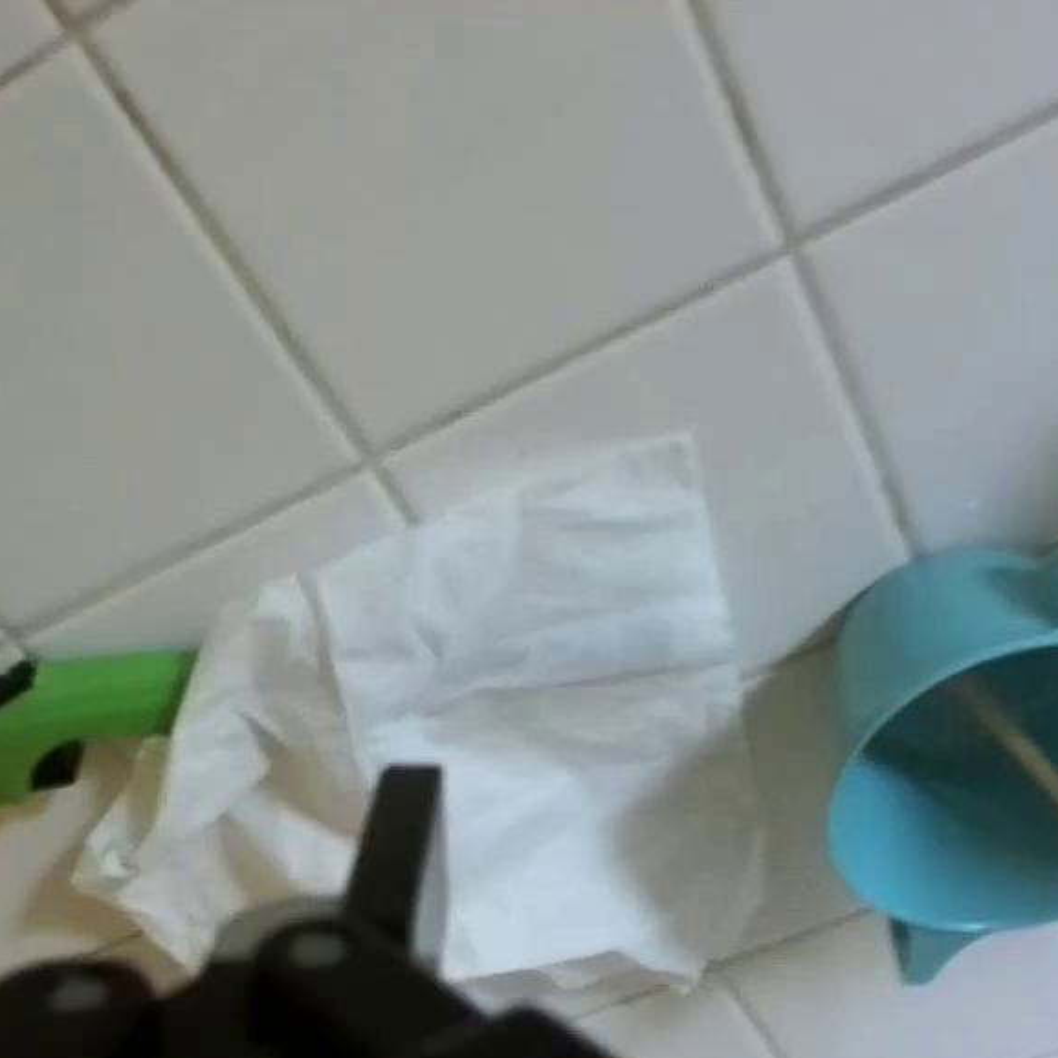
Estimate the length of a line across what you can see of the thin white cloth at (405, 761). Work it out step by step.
Physical span ≈ 19.1 cm
Endpoints: (101, 818), (739, 699)
Apparent span = √((739 − 101)² + (818 − 699)²) = 649 px
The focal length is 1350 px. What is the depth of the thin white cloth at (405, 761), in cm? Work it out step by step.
Depth = focal length × physical span / apparent span = 1350 × 19.1 / 649 = 39.7 cm
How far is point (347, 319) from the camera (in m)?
0.308
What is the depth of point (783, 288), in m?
0.308
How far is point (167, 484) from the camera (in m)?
0.332
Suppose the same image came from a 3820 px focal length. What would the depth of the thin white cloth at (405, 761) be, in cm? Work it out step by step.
Depth = focal length × physical span / apparent span = 3820 × 19.1 / 649 = 112.4 cm
